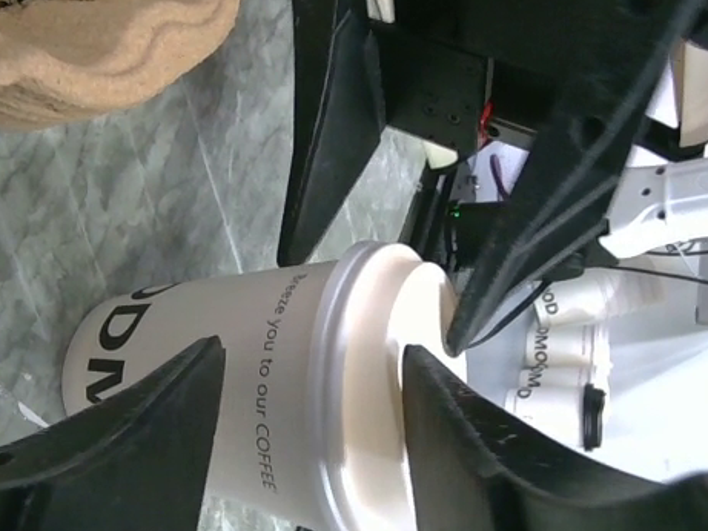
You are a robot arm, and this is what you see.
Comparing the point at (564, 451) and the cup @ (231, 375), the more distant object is the cup @ (231, 375).
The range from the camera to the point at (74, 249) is 205 mm.
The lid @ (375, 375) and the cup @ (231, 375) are 40 mm apart.
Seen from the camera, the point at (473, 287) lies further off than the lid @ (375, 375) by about 33 mm.
